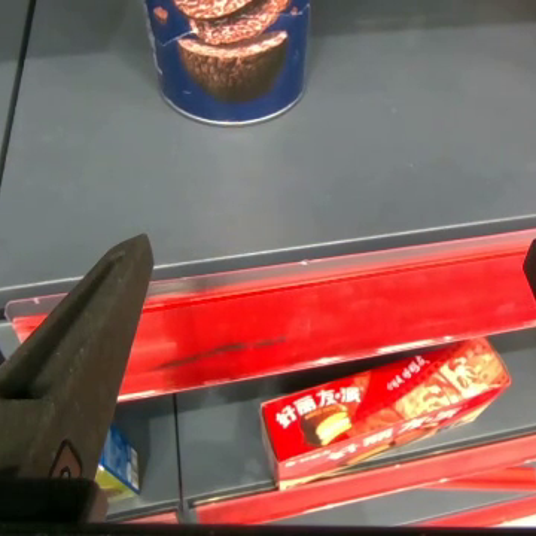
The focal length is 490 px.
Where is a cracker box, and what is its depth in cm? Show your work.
Pixel: (341, 422)
Opposite edges: (269, 447), (507, 372)
Size in the image = √((507 - 269)² + (447 - 372)²) = 250 px
Physical size ≈ 23.0 cm
Depth = focal length · physical size / size in the image = 490 · 23.0 / 250 = 45.1 cm
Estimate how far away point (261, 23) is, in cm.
17.6
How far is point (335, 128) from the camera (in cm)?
20.9
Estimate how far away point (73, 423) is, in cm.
7.8
